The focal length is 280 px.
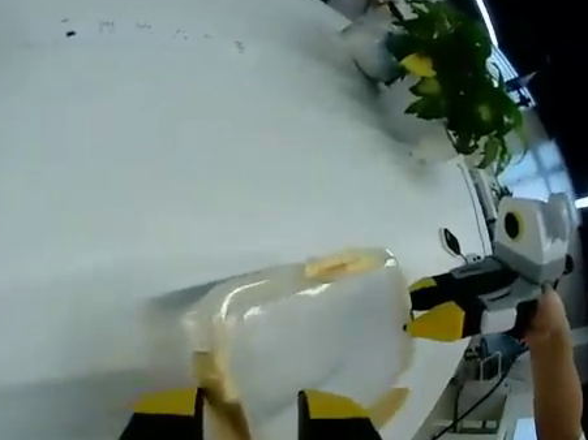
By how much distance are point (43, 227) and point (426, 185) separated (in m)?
0.669

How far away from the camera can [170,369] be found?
141 millimetres

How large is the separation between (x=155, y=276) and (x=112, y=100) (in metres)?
0.149

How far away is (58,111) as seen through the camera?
139mm

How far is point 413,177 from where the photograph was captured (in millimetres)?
540

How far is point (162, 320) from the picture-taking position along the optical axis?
0.149m

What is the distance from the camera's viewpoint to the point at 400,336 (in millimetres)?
202

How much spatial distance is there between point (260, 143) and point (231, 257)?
0.121 meters

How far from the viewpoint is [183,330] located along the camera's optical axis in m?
0.156

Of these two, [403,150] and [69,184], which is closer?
[69,184]

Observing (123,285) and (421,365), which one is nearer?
(123,285)

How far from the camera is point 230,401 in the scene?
0.299 feet

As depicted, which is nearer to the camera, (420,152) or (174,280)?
(174,280)

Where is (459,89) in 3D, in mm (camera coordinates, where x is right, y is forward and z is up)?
(302, 389, 245)

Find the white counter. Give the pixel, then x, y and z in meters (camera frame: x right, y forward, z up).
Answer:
(38, 175), at (-0.163, 0.121, 0.039)

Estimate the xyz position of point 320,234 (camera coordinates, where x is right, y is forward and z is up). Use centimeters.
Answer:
(2.6, 27.3, -1.5)

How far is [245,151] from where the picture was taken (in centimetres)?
24.5

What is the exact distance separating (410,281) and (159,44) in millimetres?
446
